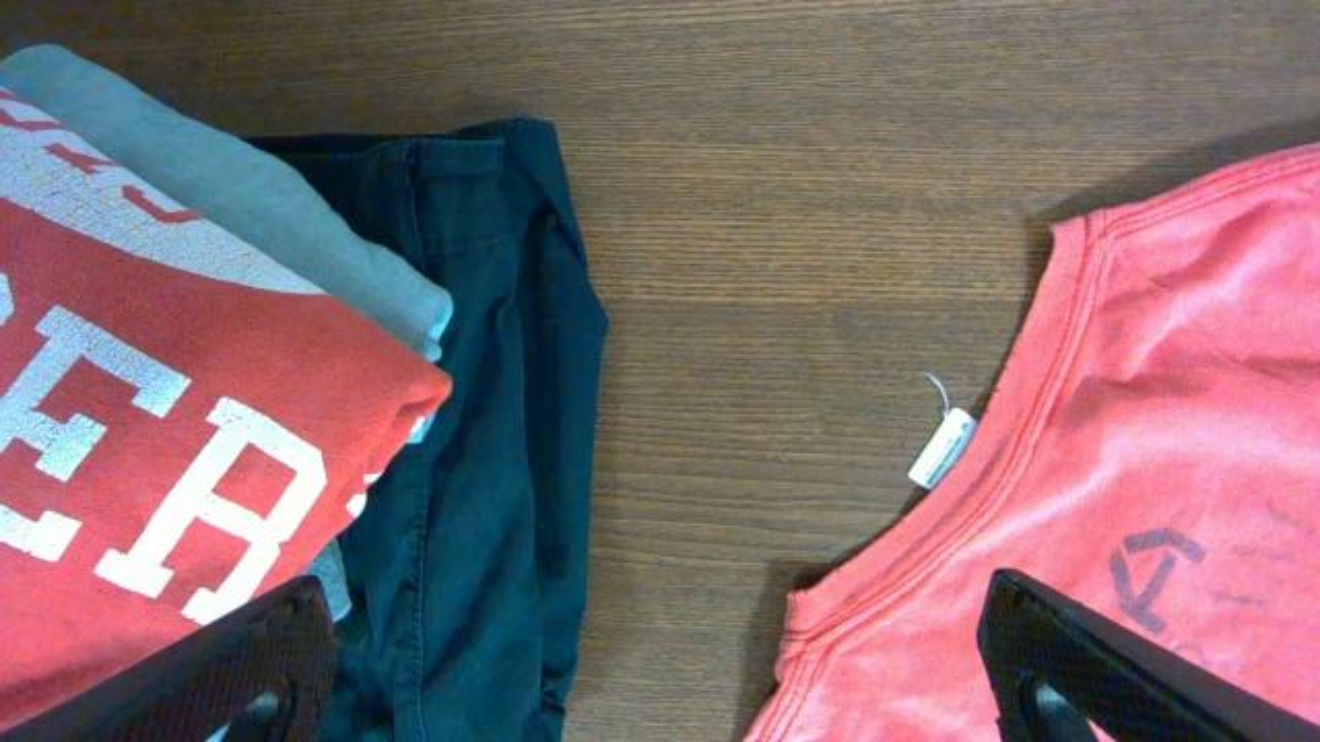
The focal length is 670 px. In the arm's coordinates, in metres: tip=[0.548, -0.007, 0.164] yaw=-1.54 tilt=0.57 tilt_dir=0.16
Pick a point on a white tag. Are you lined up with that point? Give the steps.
White tag: at (951, 440)
Going straight down, the gripper lands at: (694, 508)
Offset right in the picture: about 0.097 m
Offset up in the picture: about 0.027 m
Picture right, in the arm's axes = (cos(yaw), sin(yaw)) = (cos(-1.54), sin(-1.54)) = (0.031, -1.000)
Picture up, in the arm's axes = (-sin(yaw), cos(yaw)) = (1.000, 0.031)
Move = offset right * picture right + offset up * picture up = 0.097 * (0.031, -1.000) + 0.027 * (1.000, 0.031) = (0.030, -0.096) m
Goal = tip + move = (0.548, -0.007) + (0.030, -0.096) = (0.578, -0.103) m
Length of the move = sqrt(0.030^2 + (-0.096)^2) = 0.101 m
Lined up (within 0.02 m)? 0.101 >= 0.02, so no
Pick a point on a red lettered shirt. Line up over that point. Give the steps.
Red lettered shirt: at (1129, 487)
Going straight down, the gripper lands at: (694, 508)
Offset right in the picture: about 0.159 m
Offset up in the picture: about 0.010 m
Picture right, in the arm's axes = (cos(yaw), sin(yaw)) = (cos(-1.54), sin(-1.54)) = (0.031, -1.000)
Picture up, in the arm's axes = (-sin(yaw), cos(yaw)) = (1.000, 0.031)
Move = offset right * picture right + offset up * picture up = 0.159 * (0.031, -1.000) + 0.010 * (1.000, 0.031) = (0.015, -0.159) m
Goal = tip + move = (0.548, -0.007) + (0.015, -0.159) = (0.563, -0.166) m
Length of the move = sqrt(0.015^2 + (-0.159)^2) = 0.160 m
Lined up already (within 0.02 m)? 0.160 >= 0.02, so no
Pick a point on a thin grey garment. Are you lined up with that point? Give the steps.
Thin grey garment: at (203, 165)
Going straight down, the gripper lands at: (694, 508)
Offset right in the picture: about -0.147 m
Offset up in the picture: about 0.106 m
Picture right, in the arm's axes = (cos(yaw), sin(yaw)) = (cos(-1.54), sin(-1.54)) = (0.031, -1.000)
Picture up, in the arm's axes = (-sin(yaw), cos(yaw)) = (1.000, 0.031)
Move = offset right * picture right + offset up * picture up = -0.147 * (0.031, -1.000) + 0.106 * (1.000, 0.031) = (0.101, 0.150) m
Goal = tip + move = (0.548, -0.007) + (0.101, 0.150) = (0.649, 0.143) m
Length of the move = sqrt(0.101^2 + 0.150^2) = 0.181 m
Lined up (within 0.02 m)? 0.181 >= 0.02, so no
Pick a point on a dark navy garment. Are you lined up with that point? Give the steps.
Dark navy garment: at (465, 543)
Going straight down, the gripper lands at: (694, 508)
Offset right in the picture: about -0.075 m
Offset up in the picture: about -0.010 m
Picture right, in the arm's axes = (cos(yaw), sin(yaw)) = (cos(-1.54), sin(-1.54)) = (0.031, -1.000)
Picture up, in the arm's axes = (-sin(yaw), cos(yaw)) = (1.000, 0.031)
Move = offset right * picture right + offset up * picture up = -0.075 * (0.031, -1.000) + (-0.010) * (1.000, 0.031) = (-0.012, 0.075) m
Goal = tip + move = (0.548, -0.007) + (-0.012, 0.075) = (0.536, 0.068) m
Length of the move = sqrt((-0.012)^2 + 0.075^2) = 0.076 m
Lined up (within 0.02 m)? 0.076 >= 0.02, so no
